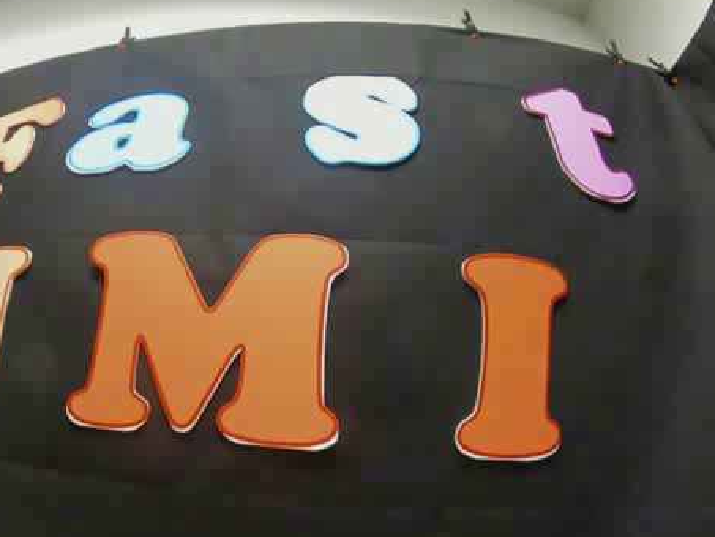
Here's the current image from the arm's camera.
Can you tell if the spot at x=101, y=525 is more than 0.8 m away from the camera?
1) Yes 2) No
2
